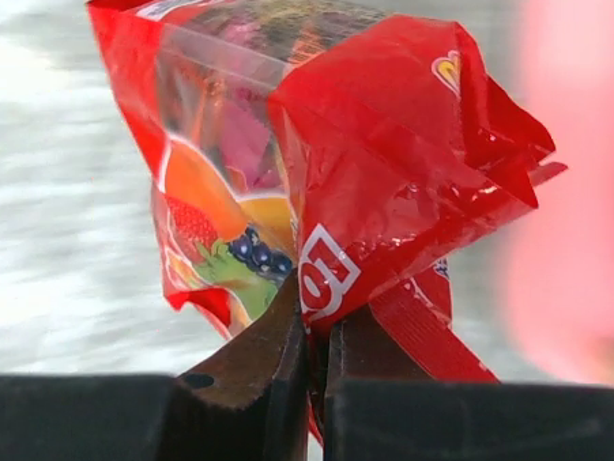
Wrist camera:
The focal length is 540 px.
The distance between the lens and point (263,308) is seventeen centimetres.
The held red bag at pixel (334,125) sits eleven centimetres from the camera.
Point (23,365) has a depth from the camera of twenty-eight centimetres.
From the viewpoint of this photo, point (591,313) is thirty-four centimetres away.
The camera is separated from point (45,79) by twenty-five centimetres.
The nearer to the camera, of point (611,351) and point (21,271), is point (21,271).
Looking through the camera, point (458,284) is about thirty-four centimetres away.
